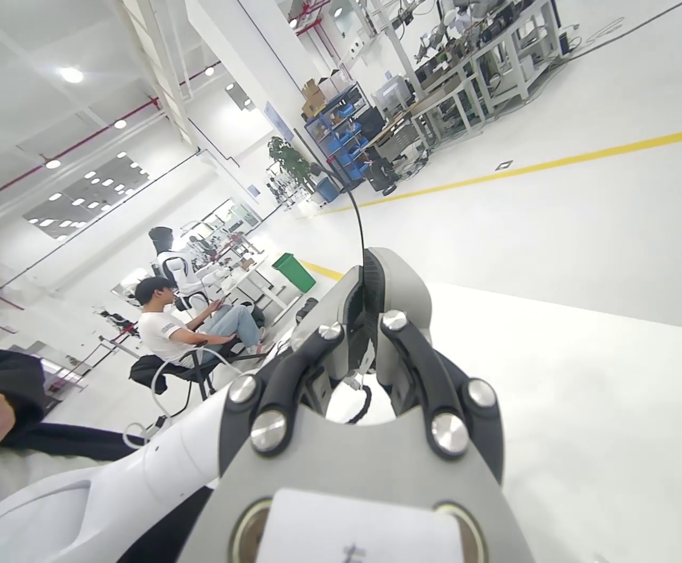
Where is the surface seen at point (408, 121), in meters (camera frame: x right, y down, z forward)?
(0.791, -2.382, 3.984)

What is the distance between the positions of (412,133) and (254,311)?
3734mm

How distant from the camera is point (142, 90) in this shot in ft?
20.612

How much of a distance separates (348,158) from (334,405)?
18.314 ft

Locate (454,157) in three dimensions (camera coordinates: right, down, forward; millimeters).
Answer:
(1237, -1403, 3138)

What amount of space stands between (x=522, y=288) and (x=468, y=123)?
9.649 ft

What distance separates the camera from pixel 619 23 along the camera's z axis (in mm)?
2949

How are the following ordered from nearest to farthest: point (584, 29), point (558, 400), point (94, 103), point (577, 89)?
point (558, 400) < point (577, 89) < point (584, 29) < point (94, 103)

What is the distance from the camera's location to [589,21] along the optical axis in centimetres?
366.9

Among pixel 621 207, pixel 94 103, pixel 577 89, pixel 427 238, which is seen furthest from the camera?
pixel 94 103

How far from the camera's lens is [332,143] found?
5.344 metres

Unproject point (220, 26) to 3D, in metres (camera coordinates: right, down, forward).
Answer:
(-2.583, -4.344, 4.368)

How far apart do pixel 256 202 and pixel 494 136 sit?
22.229 feet

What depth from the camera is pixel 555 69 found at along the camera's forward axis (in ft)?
10.281

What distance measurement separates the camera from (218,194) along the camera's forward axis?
6.949 m

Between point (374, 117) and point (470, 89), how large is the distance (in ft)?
6.292

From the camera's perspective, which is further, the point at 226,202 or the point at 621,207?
the point at 226,202

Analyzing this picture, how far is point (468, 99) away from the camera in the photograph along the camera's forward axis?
10.889ft

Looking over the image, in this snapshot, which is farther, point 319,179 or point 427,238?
point 319,179

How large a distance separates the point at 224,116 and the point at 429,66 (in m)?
5.971

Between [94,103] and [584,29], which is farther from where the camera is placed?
[94,103]

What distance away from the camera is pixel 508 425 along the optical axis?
33.6 centimetres

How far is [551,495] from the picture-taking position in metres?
0.267
